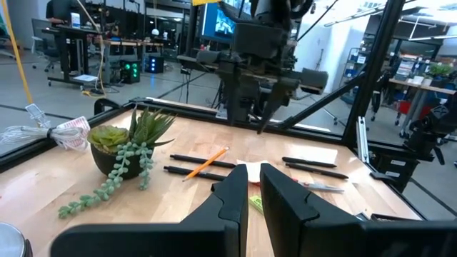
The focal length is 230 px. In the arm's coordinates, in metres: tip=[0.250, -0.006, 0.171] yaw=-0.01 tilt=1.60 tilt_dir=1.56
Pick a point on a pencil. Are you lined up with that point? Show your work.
Pencil: pixel (205, 163)
Where the gripper would land if it went straight down: below the picture
Error right in the picture ≈ -0.033 m
Error up in the picture ≈ 0.327 m
Picture right, in the arm's axes = (cos(yaw), sin(yaw)) = (cos(-0.01), sin(-0.01)) = (1.000, -0.010)
Picture up, in the arm's axes = (-sin(yaw), cos(yaw)) = (0.010, 1.000)
Move = error right · picture right + error up · picture up = -0.033 · (1.000, -0.010) + 0.327 · (0.010, 1.000) = (-0.030, 0.327) m
New position = tip + move = (0.250, -0.006) + (-0.030, 0.327) = (0.220, 0.321) m
Length of the move = √((-0.030)² + 0.327²) = 0.328 m
Lined up (within 0.02 m)? 0.328 ≥ 0.02, so no
